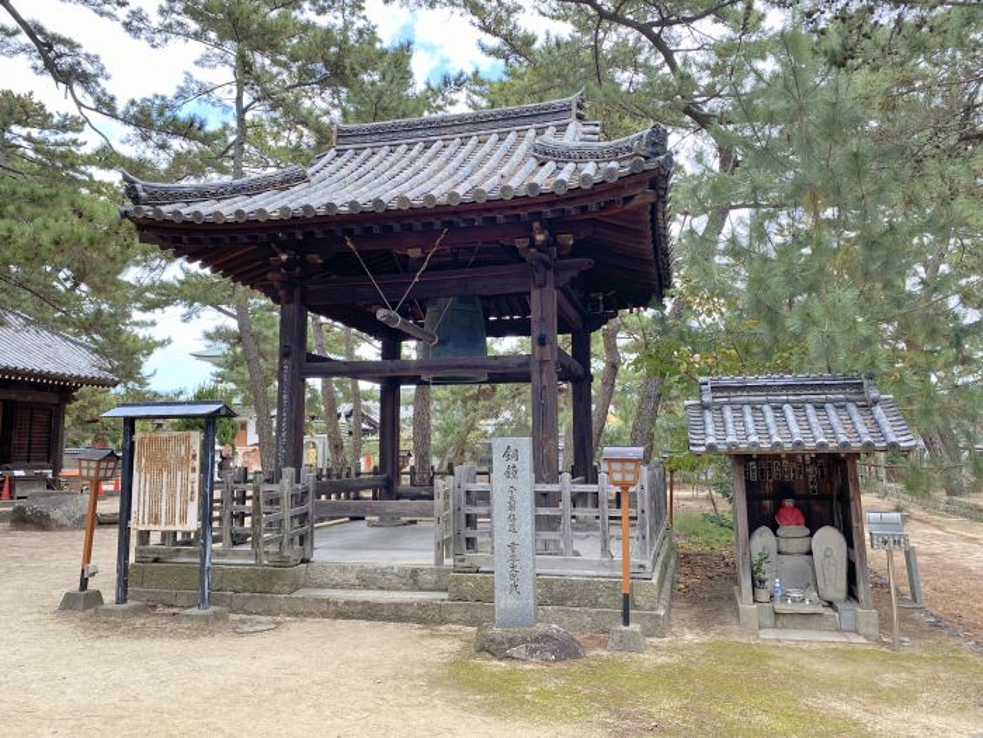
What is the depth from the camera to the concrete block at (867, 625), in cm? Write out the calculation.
Opposite edges: (867, 608), (867, 640)
Real size across the line of sight: about 29.9 cm
Size in the image = 640 - 608 = 32 px
Focal length: about 690 px
Depth = focal length * real size / size in the image = 690 * 29.9 / 32 = 644.7 cm
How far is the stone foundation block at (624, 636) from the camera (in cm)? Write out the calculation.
Opposite edges: (608, 638), (645, 638)
Real size across the line of sight: about 31.9 cm
Size in the image = 645 - 608 = 37 px
Depth = focal length * real size / size in the image = 690 * 31.9 / 37 = 594.9 cm
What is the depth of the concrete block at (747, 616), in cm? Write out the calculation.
Opposite edges: (747, 604), (750, 632)
Real size across the line of sight: about 27.1 cm
Size in the image = sqrt((750 - 747)^2 + (632 - 604)^2) = 28 px
Depth = focal length * real size / size in the image = 690 * 27.1 / 28 = 667.8 cm
